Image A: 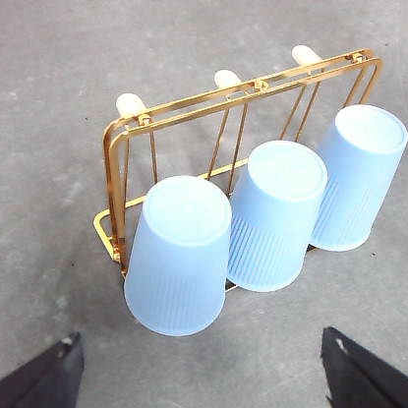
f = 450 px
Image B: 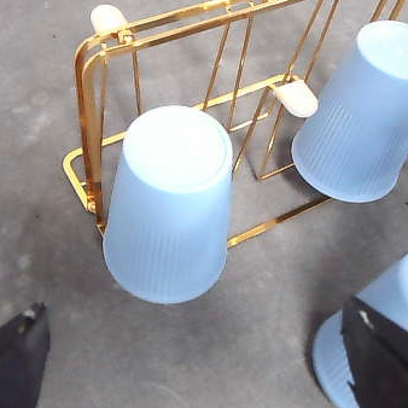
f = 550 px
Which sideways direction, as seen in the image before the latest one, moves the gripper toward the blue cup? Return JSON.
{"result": "right"}

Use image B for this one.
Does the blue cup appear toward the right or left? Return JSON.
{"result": "right"}

